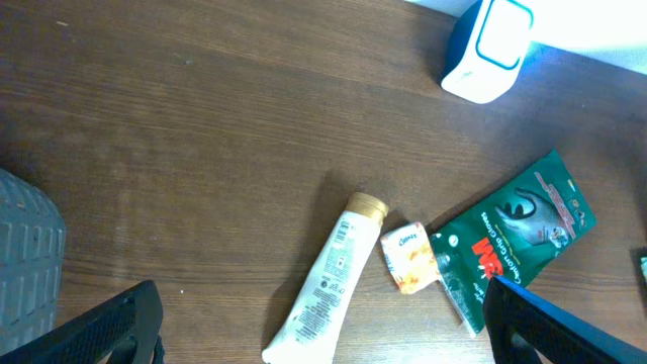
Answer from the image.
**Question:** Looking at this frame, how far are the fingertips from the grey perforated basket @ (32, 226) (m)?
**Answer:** 0.237 metres.

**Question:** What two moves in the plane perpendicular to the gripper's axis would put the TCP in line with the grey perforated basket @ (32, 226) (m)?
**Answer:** 0.199 metres to the left, 0.053 metres down.

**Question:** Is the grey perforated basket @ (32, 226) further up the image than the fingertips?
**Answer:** Yes.

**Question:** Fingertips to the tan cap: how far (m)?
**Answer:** 0.279 metres.

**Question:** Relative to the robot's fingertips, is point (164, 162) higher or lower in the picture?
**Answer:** Higher.

